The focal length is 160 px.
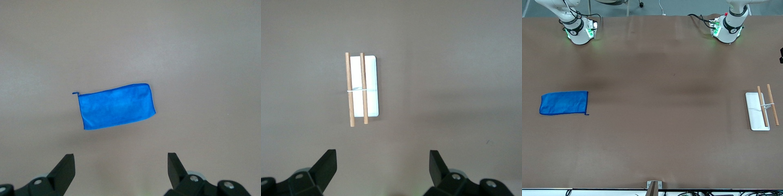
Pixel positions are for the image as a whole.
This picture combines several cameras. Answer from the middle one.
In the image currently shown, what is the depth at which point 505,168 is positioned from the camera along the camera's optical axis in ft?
2.17

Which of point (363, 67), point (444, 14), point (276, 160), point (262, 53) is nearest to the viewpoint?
point (363, 67)

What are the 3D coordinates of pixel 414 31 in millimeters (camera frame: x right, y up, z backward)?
(82, 263, -605)

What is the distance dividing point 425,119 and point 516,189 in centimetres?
49.8

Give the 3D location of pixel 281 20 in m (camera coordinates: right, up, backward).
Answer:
(-0.439, 0.312, -0.619)

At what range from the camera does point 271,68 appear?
0.65 meters

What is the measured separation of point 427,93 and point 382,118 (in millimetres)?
209

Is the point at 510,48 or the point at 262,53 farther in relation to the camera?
the point at 262,53

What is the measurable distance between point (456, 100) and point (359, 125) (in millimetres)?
410

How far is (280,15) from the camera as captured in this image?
0.62 meters

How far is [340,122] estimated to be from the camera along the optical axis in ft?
2.18

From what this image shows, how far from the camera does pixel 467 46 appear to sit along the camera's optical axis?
60.4 cm

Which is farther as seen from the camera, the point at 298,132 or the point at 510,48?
the point at 298,132

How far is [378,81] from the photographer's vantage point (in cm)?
63.6

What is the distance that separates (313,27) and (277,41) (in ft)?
0.52

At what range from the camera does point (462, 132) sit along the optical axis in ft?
2.13

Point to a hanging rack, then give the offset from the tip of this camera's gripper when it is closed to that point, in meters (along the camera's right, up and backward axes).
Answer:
(363, 87), offset (-0.089, 0.103, -0.373)

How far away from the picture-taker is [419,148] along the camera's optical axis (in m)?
0.67
